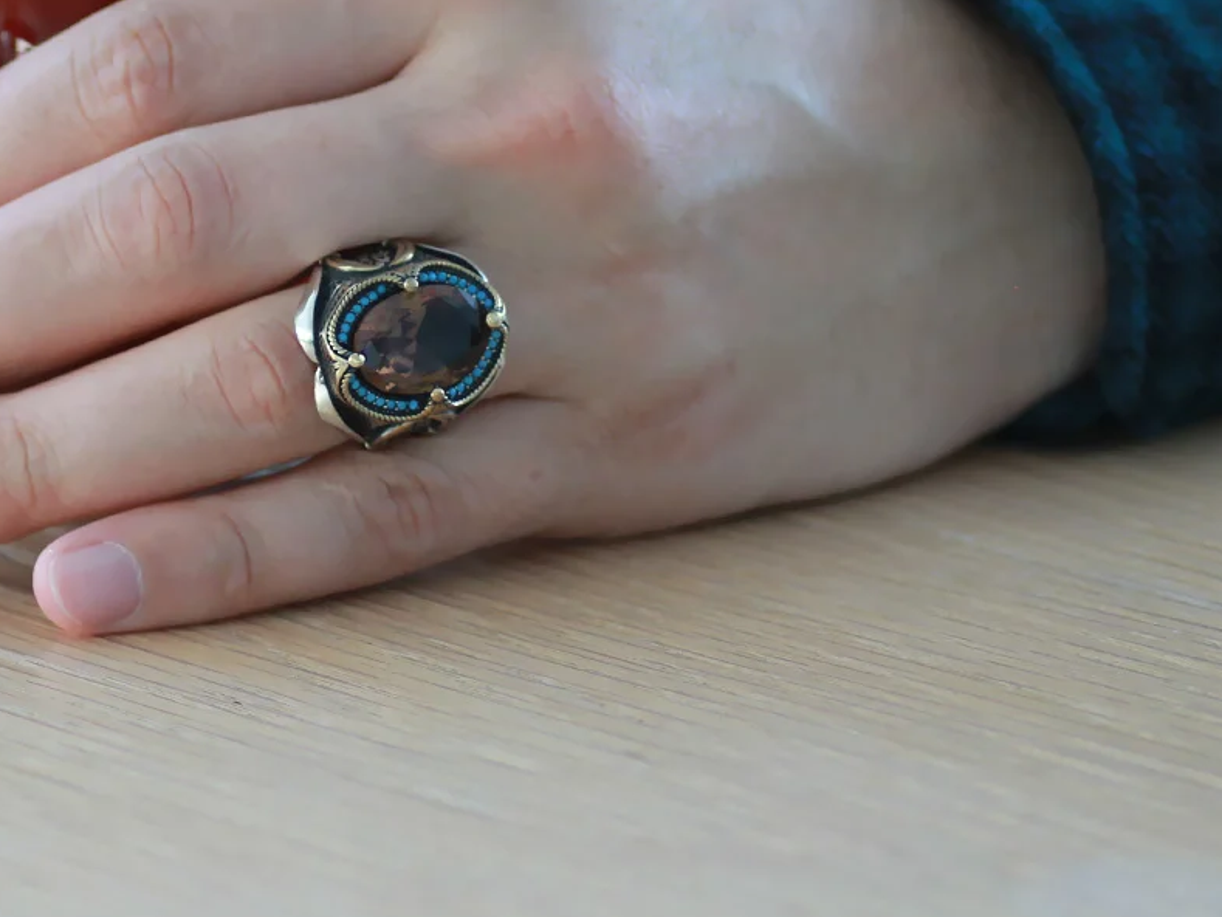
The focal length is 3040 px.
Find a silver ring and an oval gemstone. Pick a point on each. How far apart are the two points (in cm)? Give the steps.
Silver ring: at (400, 340), depth ≈ 36.8 cm
Oval gemstone: at (422, 340), depth ≈ 36.8 cm
Offset in the image plane ≈ 0.3 cm
Depth offset = 36.8 - 36.8 = 0.0 cm
Straight-line distance = √(offset in the image plane² + depth offset²) = √(0.3² + 0.0²) = 0.3 cm
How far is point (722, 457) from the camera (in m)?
0.391
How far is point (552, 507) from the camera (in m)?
0.385
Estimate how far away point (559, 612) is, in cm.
37.3
